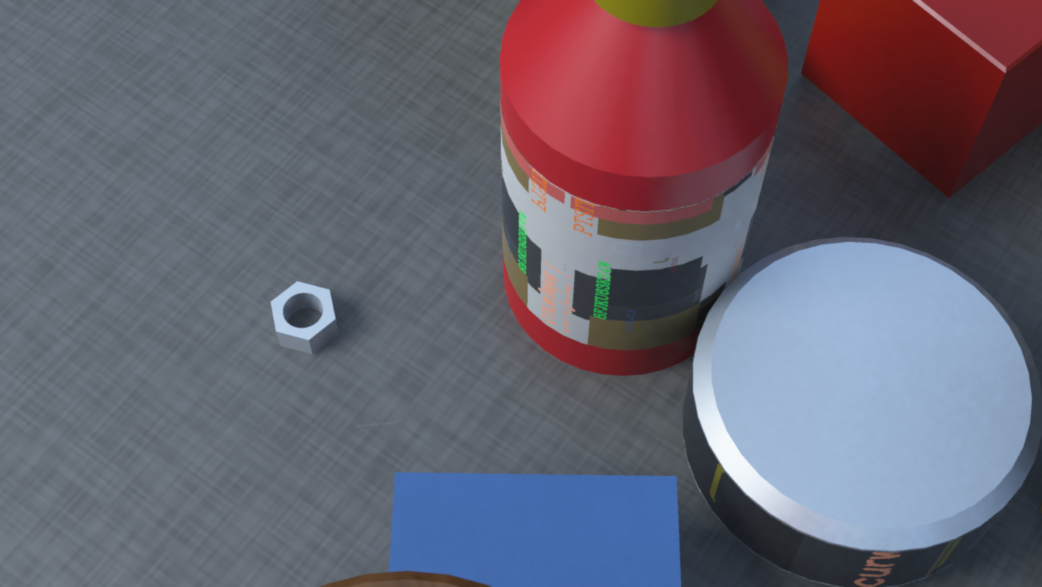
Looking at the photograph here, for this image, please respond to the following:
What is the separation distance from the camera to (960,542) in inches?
13.89

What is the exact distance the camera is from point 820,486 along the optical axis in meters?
0.348

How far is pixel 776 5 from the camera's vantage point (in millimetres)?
465

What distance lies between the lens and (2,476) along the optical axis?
387 mm

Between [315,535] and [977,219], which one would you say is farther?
[977,219]

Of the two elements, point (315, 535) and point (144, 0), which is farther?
point (144, 0)

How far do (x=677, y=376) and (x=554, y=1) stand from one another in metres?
0.121

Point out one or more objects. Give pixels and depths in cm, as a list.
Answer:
- can [860, 412]: 35.8 cm

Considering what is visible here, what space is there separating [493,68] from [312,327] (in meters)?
0.105

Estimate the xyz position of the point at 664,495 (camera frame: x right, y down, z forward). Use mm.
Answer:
(33, 47, 349)

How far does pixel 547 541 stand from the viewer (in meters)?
0.343

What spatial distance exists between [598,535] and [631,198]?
0.257 feet

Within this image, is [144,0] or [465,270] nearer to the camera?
[465,270]

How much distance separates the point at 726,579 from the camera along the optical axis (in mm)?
373

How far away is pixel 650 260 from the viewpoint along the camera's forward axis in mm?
350

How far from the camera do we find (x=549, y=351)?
15.89 inches

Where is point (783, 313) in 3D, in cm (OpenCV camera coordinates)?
(6.5, 0.5, 37.1)

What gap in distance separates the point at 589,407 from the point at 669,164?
0.098 meters
